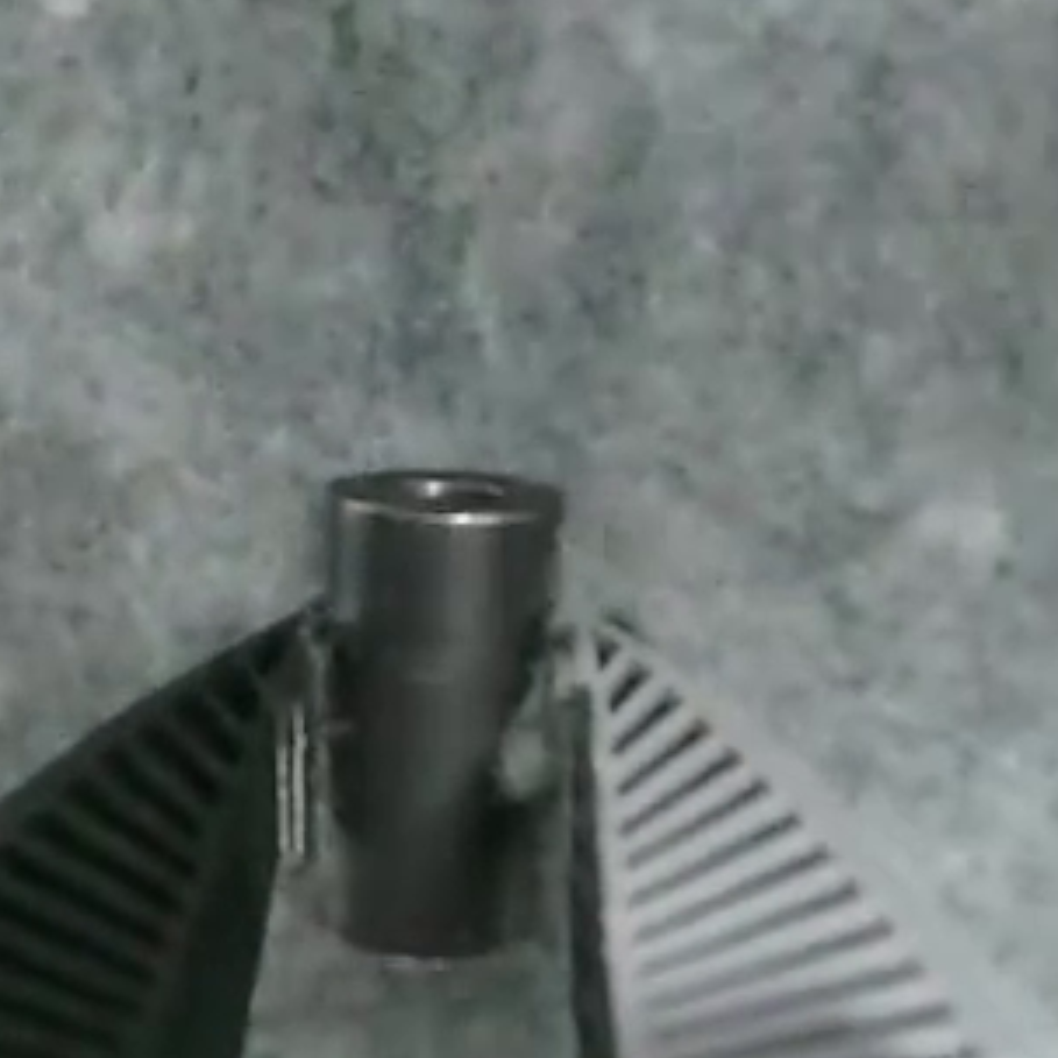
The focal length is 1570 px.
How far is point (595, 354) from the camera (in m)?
0.12
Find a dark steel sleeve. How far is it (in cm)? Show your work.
Position in the image: (434, 553)
Endpoints: (438, 958), (443, 473)
Size in pixels = √((443 - 438)² + (958 - 473)²) = 485 px
True size ≈ 3.7 cm
Distance from the camera = focal length · true size / size in pixels = 1570 · 3.7 / 485 = 12.0 cm
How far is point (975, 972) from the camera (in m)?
0.09
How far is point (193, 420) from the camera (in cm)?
13.2
